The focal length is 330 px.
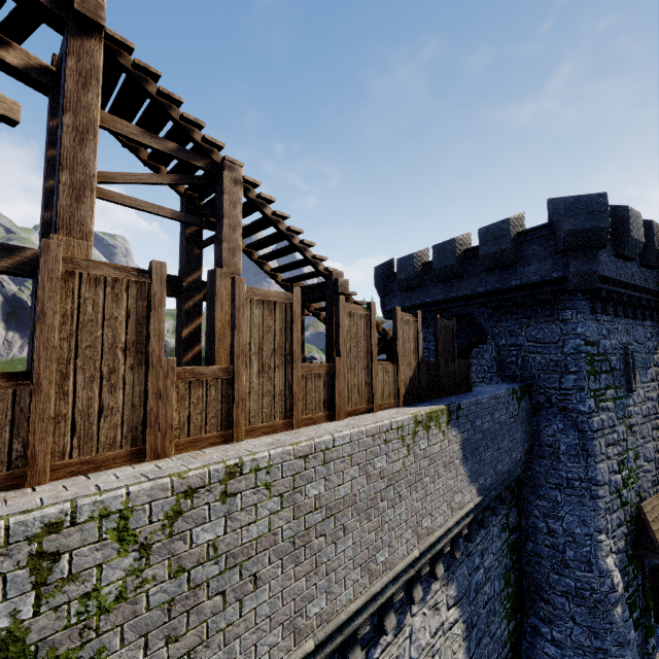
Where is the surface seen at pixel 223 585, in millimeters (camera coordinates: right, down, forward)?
(-1104, 2676, 3445)

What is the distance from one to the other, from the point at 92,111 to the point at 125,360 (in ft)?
10.3

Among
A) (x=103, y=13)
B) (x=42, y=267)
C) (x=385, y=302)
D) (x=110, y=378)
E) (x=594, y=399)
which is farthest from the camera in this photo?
(x=385, y=302)

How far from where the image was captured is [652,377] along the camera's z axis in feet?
48.3

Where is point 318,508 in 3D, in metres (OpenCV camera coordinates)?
(-0.15, 2.43, 4.47)

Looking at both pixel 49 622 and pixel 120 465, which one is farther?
pixel 120 465

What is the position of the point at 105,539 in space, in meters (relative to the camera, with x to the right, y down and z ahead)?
(-1.86, 1.74, 2.74)

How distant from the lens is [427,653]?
7.16 m

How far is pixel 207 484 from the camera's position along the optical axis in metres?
3.39

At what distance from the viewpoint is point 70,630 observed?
100 inches

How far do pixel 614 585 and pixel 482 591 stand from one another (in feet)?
16.9

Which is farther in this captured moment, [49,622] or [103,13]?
[103,13]

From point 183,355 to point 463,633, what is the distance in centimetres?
985

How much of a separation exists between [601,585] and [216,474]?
1396 centimetres

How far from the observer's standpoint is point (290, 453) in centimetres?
419

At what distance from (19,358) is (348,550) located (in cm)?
8883

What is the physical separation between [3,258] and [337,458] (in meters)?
5.25

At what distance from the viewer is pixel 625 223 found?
39.4 feet

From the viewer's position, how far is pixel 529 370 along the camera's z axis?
13.0m

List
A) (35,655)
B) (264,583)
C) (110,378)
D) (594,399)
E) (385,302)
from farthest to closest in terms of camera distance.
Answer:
1. (385,302)
2. (594,399)
3. (264,583)
4. (110,378)
5. (35,655)

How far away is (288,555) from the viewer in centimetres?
407

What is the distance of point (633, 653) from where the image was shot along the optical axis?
35.2 ft

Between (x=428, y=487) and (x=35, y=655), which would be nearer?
(x=35, y=655)
